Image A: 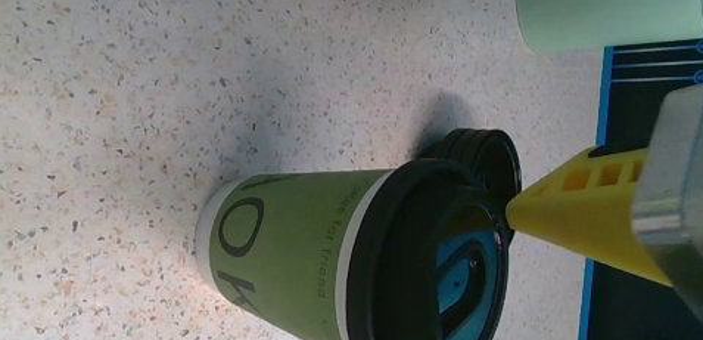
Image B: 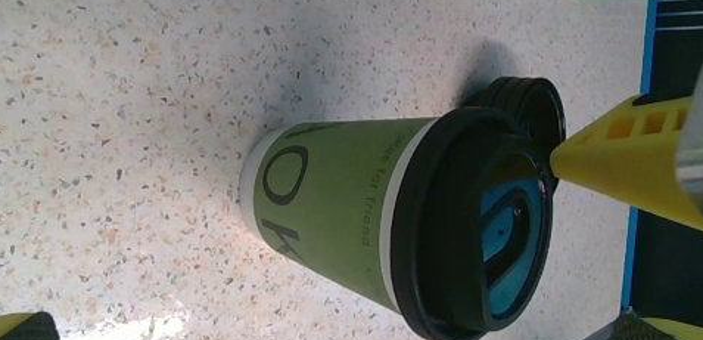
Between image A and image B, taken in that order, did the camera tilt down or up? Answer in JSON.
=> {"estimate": "down"}
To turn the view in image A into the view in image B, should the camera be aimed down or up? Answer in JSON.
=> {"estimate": "down"}
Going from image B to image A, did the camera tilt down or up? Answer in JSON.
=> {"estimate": "up"}
